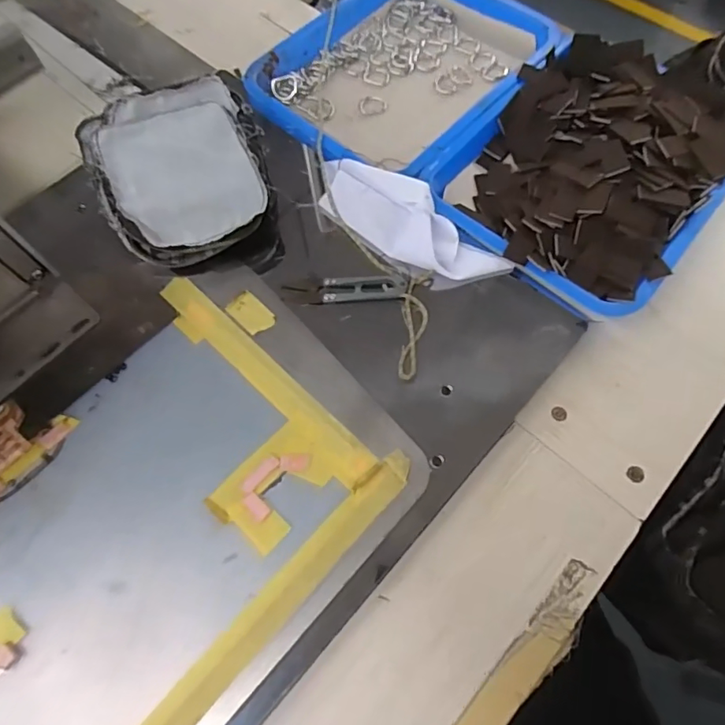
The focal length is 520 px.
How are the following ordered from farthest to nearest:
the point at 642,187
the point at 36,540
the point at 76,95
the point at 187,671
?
1. the point at 76,95
2. the point at 642,187
3. the point at 36,540
4. the point at 187,671

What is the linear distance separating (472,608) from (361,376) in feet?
0.592

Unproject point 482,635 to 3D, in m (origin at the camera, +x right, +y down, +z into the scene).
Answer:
(0.080, 0.182, 0.350)

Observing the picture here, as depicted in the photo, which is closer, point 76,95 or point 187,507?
point 187,507

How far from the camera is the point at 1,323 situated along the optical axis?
1.283ft

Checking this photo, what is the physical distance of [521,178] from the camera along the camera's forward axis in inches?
18.90

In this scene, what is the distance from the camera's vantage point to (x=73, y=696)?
1.088 feet

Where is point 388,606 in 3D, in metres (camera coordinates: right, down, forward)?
(0.018, 0.167, 0.361)

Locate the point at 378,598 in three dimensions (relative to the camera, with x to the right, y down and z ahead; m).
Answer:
(0.011, 0.162, 0.363)

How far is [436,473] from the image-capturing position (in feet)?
1.228

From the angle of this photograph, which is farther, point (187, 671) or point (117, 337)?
point (117, 337)

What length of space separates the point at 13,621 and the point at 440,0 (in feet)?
2.298

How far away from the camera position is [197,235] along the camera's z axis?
0.421 meters

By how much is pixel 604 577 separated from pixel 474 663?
106mm

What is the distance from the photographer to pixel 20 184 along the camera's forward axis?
501 mm

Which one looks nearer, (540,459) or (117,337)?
(540,459)

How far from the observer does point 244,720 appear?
0.324 meters

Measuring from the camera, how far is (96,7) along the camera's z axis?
60.6cm

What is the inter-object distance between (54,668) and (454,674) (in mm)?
252

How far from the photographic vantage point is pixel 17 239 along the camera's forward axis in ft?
1.215

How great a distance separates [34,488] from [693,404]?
49.9cm

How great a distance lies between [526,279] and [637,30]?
76.16 inches

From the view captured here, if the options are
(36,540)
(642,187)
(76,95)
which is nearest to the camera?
(36,540)
